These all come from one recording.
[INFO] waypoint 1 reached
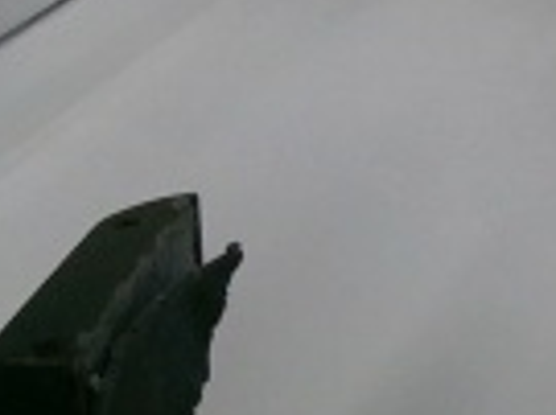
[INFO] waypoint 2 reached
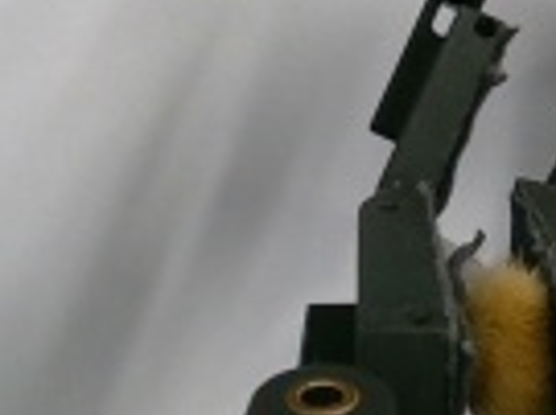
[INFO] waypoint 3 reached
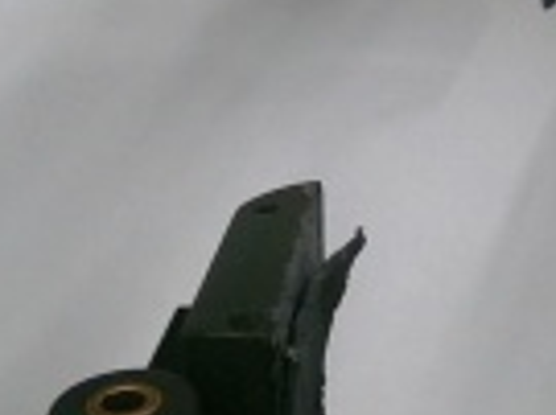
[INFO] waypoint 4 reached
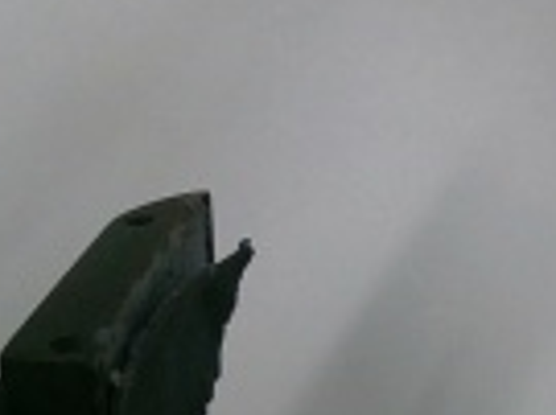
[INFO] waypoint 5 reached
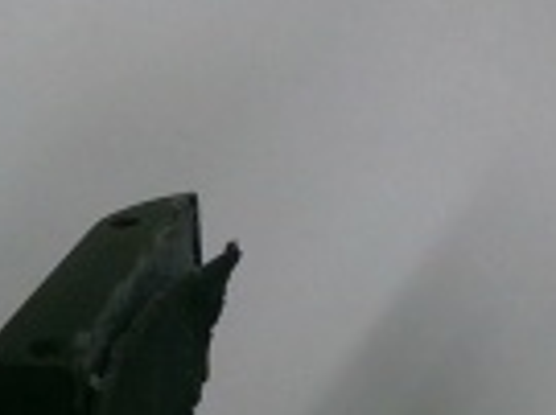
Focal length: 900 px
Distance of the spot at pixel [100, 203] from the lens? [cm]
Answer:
Roughly 18.6 cm
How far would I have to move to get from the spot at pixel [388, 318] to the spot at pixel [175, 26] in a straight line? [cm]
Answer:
Roughly 8.3 cm
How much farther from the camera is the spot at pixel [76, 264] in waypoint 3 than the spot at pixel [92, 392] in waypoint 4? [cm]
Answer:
18.4 cm
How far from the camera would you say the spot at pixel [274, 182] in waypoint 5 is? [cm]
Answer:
Roughly 19.0 cm
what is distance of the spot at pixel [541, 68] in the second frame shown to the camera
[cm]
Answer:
Roughly 33.7 cm
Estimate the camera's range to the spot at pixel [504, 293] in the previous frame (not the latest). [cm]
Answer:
Roughly 18.7 cm
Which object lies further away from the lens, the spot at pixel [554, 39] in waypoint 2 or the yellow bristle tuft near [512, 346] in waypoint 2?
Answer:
The spot at pixel [554, 39] in waypoint 2
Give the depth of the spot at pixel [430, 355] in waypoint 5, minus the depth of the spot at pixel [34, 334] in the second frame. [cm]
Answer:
-7.3 cm
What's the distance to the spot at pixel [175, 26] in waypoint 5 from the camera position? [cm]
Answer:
Roughly 20.7 cm
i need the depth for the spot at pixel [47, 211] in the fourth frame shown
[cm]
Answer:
Roughly 19.0 cm
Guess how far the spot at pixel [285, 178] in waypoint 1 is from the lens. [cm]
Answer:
Roughly 24.1 cm
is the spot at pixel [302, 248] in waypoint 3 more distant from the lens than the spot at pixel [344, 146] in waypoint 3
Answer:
No
